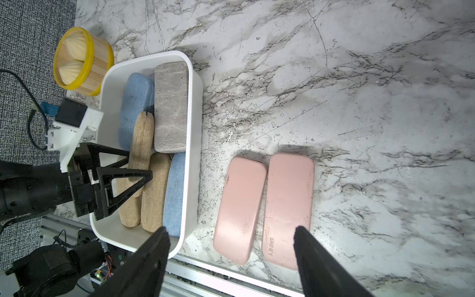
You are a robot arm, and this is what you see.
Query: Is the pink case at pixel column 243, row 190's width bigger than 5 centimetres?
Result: yes
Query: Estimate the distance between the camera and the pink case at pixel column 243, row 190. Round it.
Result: Depth: 29 centimetres.
